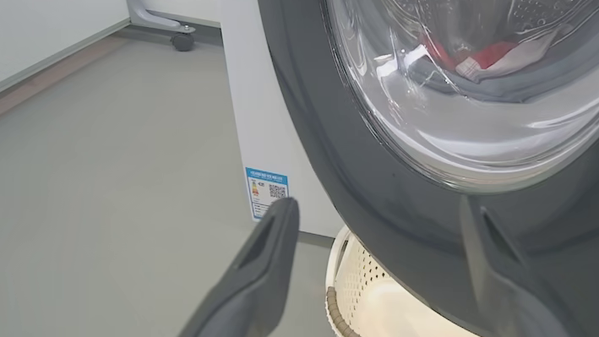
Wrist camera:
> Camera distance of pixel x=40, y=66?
roughly 94.0 cm
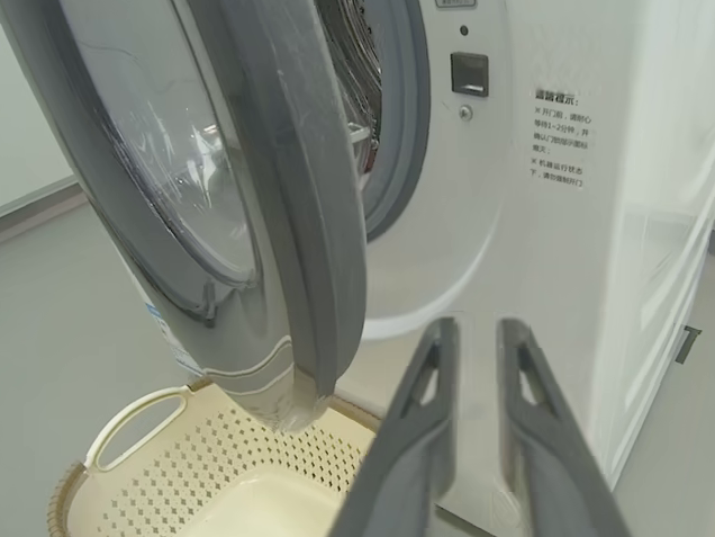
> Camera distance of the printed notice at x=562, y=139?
roughly 27.0 cm
